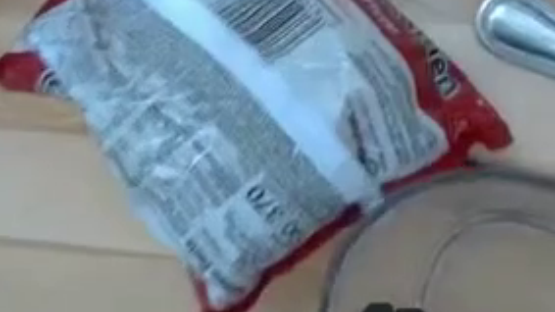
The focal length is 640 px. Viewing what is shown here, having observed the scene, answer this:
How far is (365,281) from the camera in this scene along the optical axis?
22.0 centimetres

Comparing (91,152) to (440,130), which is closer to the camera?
(440,130)

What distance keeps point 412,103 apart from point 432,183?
0.037m

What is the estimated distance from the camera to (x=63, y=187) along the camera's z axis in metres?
0.263

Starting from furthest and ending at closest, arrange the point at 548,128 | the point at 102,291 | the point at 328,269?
the point at 102,291 → the point at 328,269 → the point at 548,128

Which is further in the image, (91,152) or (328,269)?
(91,152)

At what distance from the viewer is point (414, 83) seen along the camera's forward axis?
0.630 ft

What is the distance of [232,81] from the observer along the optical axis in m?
0.179

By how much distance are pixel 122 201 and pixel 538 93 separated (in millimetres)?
157

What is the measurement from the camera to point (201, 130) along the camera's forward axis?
0.181 metres

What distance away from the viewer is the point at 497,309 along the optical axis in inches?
8.04

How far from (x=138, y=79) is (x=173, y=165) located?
0.089 feet

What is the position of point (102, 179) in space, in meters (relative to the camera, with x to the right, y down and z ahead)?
(-0.067, 0.010, 0.257)

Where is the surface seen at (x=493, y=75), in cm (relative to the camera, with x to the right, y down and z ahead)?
(7.1, -2.6, 20.8)

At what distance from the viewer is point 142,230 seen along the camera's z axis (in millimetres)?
250

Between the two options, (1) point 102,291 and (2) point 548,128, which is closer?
(2) point 548,128

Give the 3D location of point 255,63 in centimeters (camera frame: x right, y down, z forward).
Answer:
(-0.5, -2.5, 17.9)

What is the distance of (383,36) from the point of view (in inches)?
7.63

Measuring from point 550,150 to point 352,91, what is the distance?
2.82 inches

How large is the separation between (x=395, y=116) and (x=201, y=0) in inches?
2.57

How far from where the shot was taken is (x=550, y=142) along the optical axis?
20.1 centimetres

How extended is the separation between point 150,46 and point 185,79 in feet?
0.057

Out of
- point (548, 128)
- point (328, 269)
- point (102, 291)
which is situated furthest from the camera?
point (102, 291)
